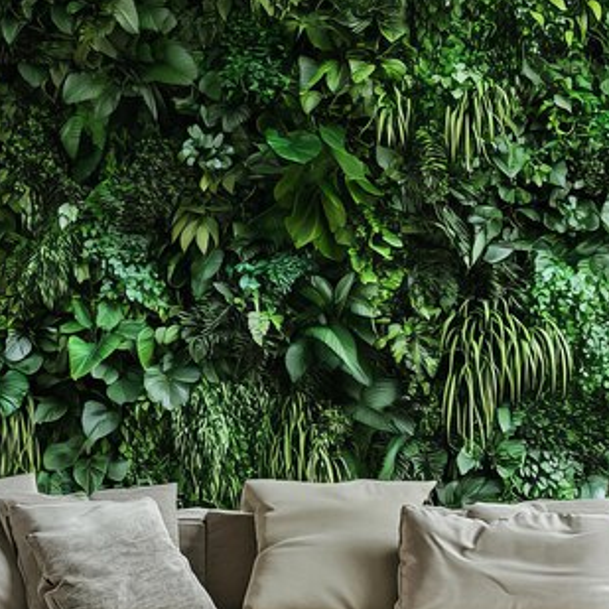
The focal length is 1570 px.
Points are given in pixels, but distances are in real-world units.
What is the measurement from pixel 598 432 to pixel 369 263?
3.09ft

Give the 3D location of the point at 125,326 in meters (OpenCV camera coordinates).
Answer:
(-0.59, 0.07, 5.16)

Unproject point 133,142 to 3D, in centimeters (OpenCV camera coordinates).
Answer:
(-57, -54, 528)

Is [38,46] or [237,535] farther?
[38,46]

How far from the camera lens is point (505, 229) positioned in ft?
17.0

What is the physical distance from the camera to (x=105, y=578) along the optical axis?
3963 millimetres

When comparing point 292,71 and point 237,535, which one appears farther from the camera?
point 292,71

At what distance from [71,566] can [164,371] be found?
1.27 meters

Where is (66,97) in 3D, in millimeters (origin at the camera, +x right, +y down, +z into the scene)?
(-780, -676, 5212)

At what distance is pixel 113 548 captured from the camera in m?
4.03

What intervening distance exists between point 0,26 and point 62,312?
0.97 meters

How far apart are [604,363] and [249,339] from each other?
1.17 metres

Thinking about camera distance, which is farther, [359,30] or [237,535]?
[359,30]

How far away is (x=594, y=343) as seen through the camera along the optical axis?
5.07 meters

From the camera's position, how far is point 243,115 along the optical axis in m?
5.22

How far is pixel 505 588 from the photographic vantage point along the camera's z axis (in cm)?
407

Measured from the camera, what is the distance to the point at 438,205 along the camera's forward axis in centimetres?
516

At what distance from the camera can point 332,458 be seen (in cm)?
513

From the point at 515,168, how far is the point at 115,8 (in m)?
1.41

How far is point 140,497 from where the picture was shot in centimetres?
434

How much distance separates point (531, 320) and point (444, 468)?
564 mm
